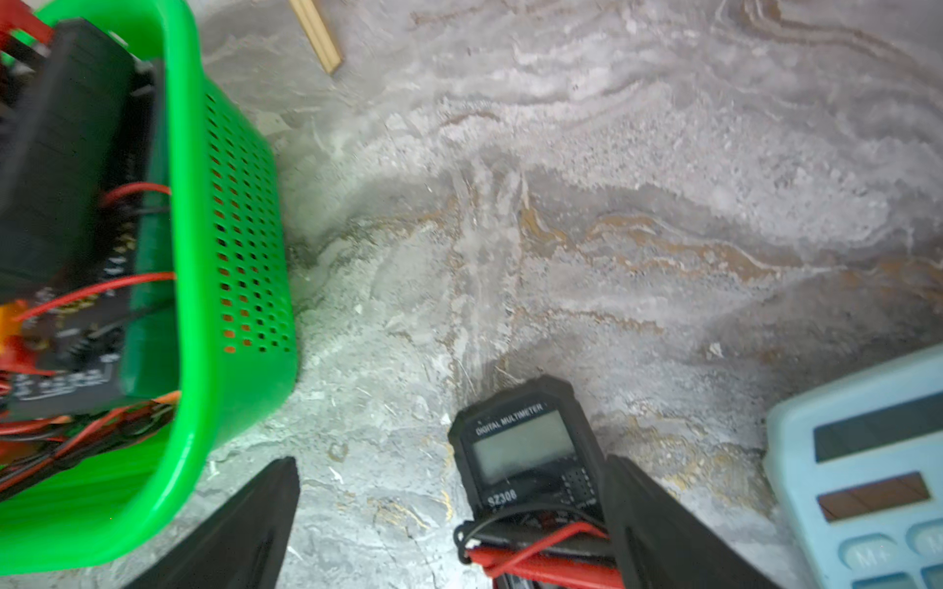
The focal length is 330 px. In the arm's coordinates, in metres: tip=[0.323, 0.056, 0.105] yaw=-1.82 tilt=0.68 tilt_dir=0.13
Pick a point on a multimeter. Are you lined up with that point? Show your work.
Multimeter: at (525, 453)
Spot straight below the gripper: (495, 426)
Offset right in the picture ~ 0.014 m
Offset up in the picture ~ -0.010 m
Picture right, in the arm's axes = (cos(yaw), sin(yaw)) = (cos(-1.82), sin(-1.82)) = (-0.247, -0.969)
Picture up, in the arm's axes = (-sin(yaw), cos(yaw)) = (0.969, -0.247)
Move = offset right * picture right + offset up * picture up = 0.014 * (-0.247, -0.969) + (-0.010) * (0.969, -0.247) = (-0.013, -0.011) m
Target = tip + move = (0.323, 0.056) + (-0.013, -0.011) = (0.310, 0.045) m
Distance to move = sqrt((-0.013)**2 + (-0.011)**2) = 0.017 m
Lined up (within 0.02 m)? 0.017 < 0.02, so yes
